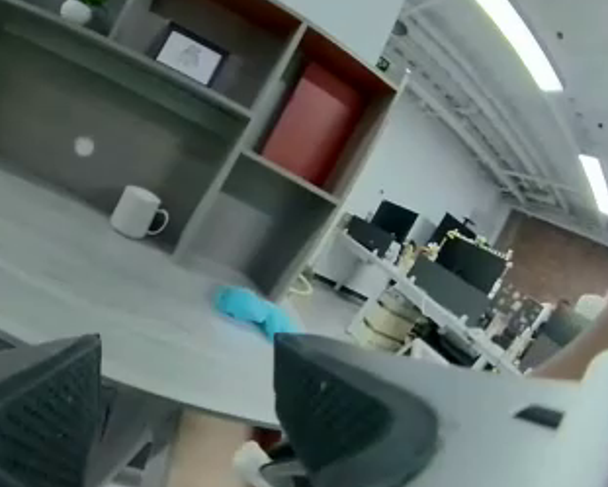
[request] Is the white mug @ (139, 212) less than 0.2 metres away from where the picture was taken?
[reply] No.
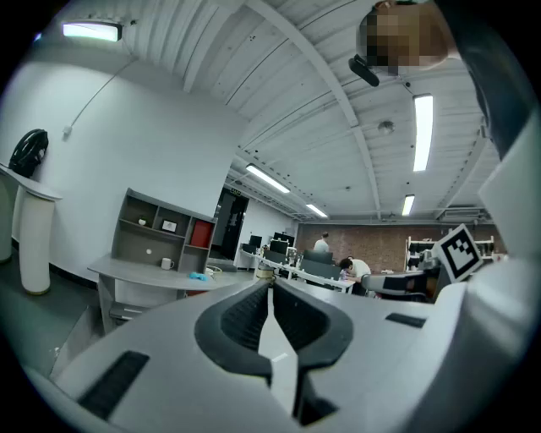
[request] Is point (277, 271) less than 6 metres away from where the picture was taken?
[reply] Yes.
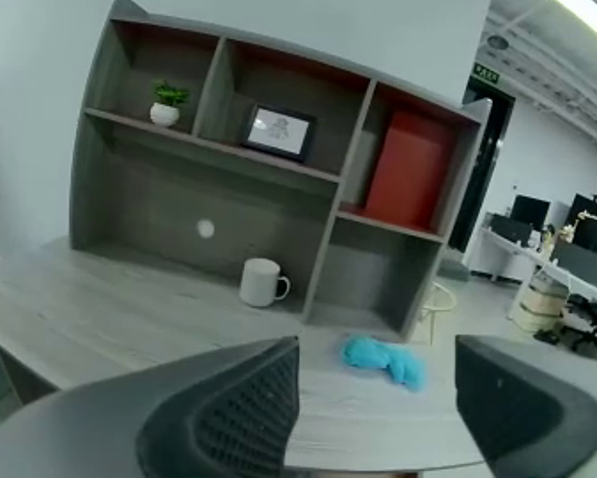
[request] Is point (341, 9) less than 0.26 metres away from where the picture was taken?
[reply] No.
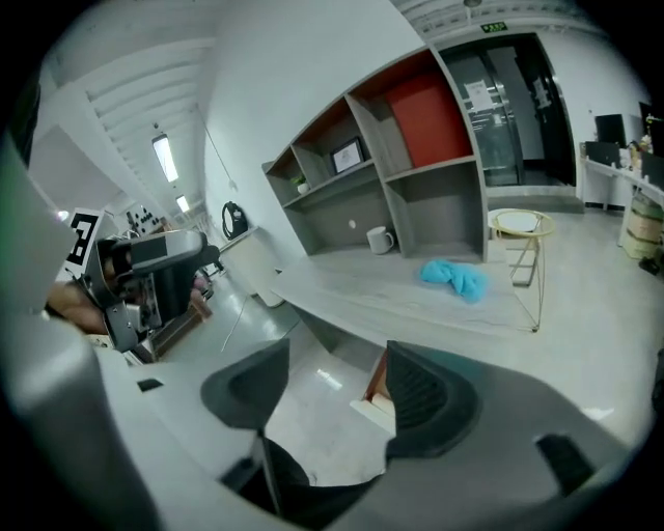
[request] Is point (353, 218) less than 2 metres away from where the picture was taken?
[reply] Yes.
